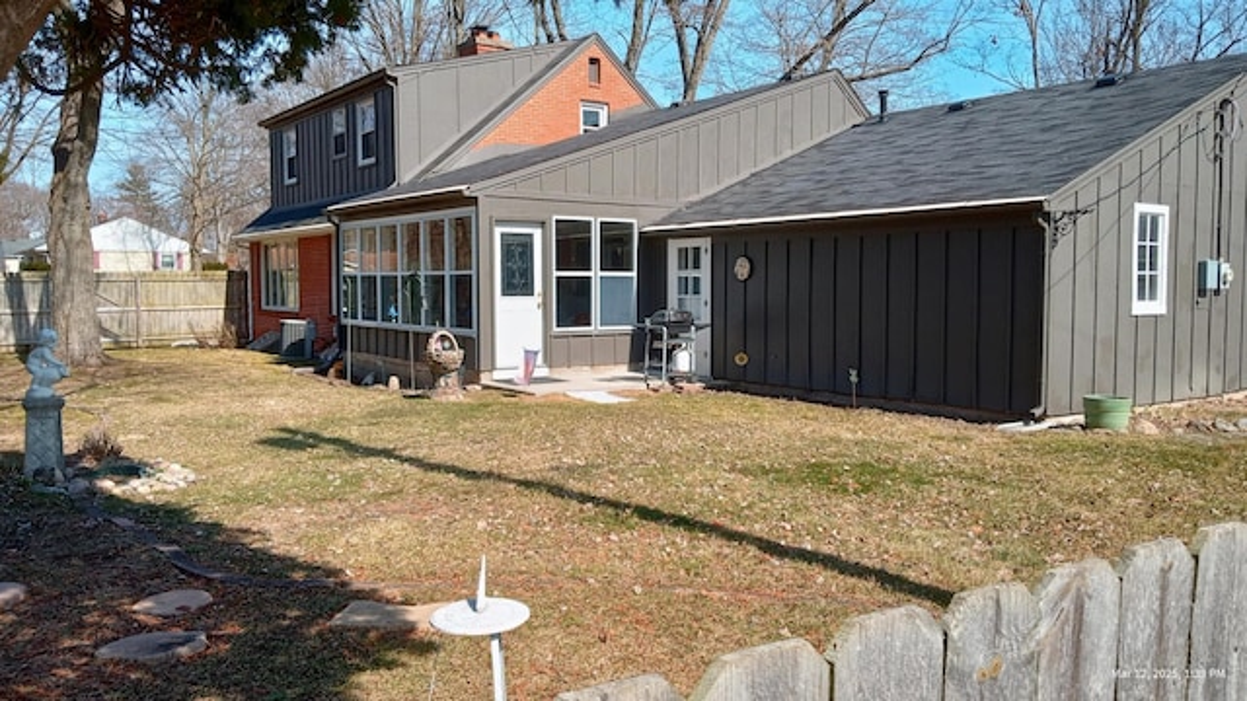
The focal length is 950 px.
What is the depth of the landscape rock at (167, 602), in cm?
461.3
